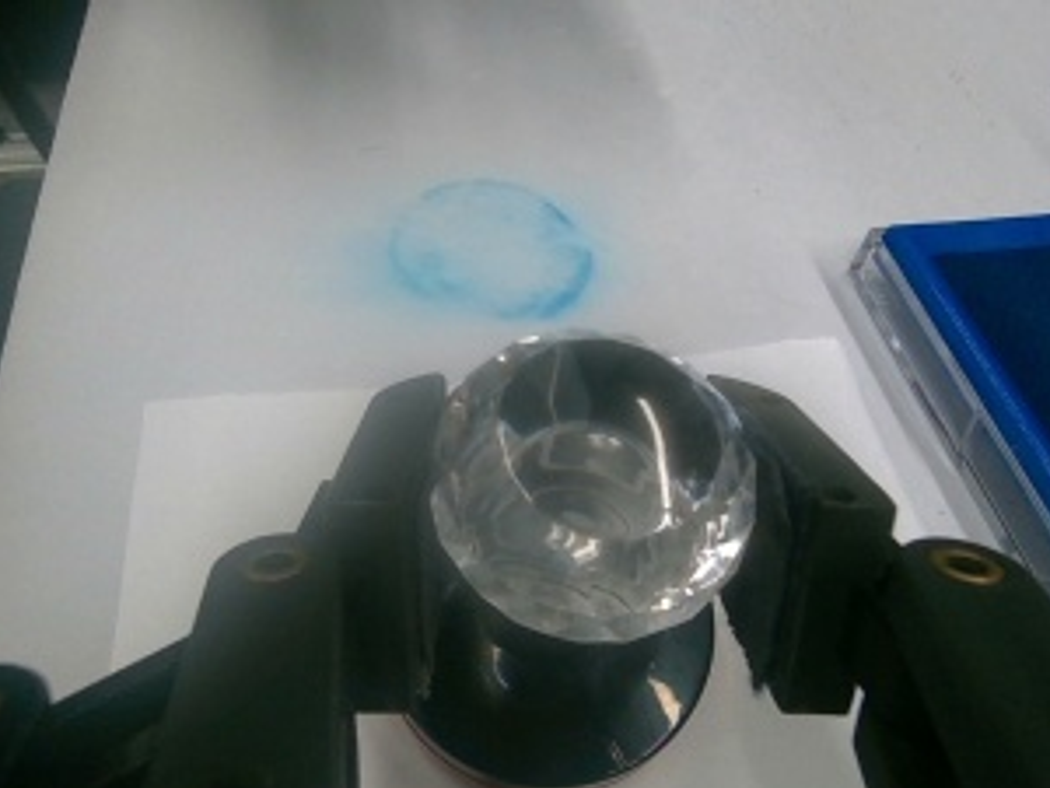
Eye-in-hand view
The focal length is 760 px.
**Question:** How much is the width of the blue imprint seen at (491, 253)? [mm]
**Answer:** Around 47mm.

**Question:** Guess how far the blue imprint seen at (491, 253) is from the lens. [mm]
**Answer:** Around 180mm.

